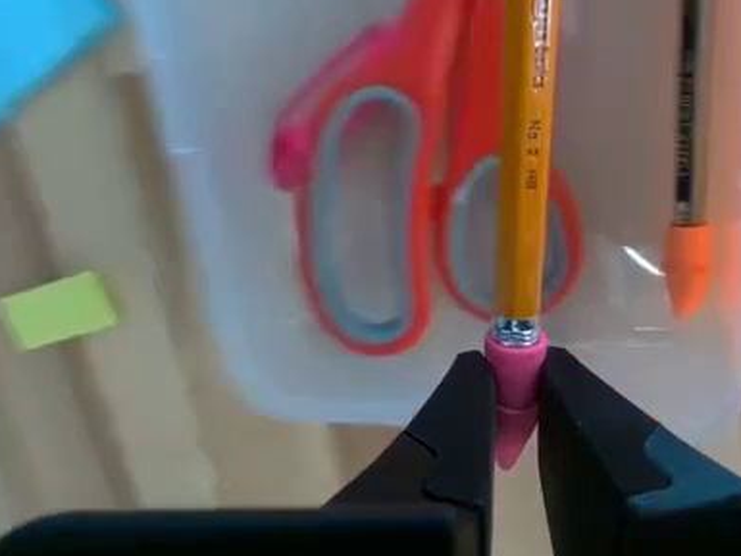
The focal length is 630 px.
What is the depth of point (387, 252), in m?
0.183
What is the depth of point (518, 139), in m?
0.085
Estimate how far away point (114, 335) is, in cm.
21.7
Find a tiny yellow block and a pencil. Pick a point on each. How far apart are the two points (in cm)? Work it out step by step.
Tiny yellow block: at (60, 310), depth: about 21.7 cm
Pencil: at (509, 345), depth: about 9.5 cm
Offset across the image: about 14.6 cm
Depth offset = 21.7 - 9.5 = 12.2 cm
Total distance = sqrt(offset across the image^2 + depth offset^2) = sqrt(14.6^2 + 12.2^2) = 19.0 cm
